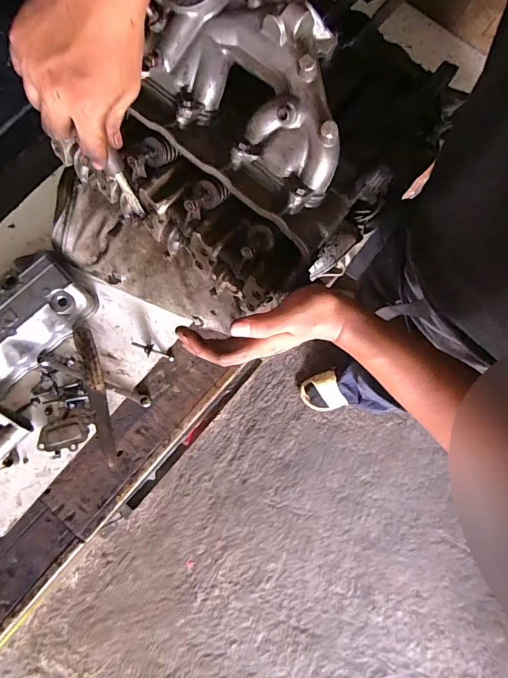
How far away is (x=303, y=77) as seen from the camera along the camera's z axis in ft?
1.142

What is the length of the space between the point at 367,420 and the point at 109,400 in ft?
3.003

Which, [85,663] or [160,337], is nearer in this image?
[160,337]

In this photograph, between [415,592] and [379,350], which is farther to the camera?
[415,592]

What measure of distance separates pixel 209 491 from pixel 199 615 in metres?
0.323

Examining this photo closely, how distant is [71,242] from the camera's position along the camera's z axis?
61.2cm

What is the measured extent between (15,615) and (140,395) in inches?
13.74

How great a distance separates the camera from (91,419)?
626mm

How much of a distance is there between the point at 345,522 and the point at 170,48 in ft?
4.251

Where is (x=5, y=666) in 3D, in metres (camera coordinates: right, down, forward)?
(-0.690, 0.882, 1.234)

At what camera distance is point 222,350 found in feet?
1.190

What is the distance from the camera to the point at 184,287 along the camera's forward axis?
629 mm

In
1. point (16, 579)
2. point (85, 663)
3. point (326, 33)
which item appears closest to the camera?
point (326, 33)

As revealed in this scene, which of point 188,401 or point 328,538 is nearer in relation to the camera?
point 188,401

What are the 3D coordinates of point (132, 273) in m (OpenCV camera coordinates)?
(-0.191, -0.110, 0.626)

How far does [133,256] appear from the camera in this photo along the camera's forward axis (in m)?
0.617

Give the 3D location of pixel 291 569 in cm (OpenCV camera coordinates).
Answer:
(10.7, 65.0, 128.4)

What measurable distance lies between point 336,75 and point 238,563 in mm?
1267

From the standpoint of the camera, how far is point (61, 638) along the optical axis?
122.0 cm

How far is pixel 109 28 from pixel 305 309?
249mm

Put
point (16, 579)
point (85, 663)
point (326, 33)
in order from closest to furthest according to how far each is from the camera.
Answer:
point (326, 33) → point (16, 579) → point (85, 663)

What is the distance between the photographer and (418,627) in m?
1.292

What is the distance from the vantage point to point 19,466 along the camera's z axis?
2.087 ft
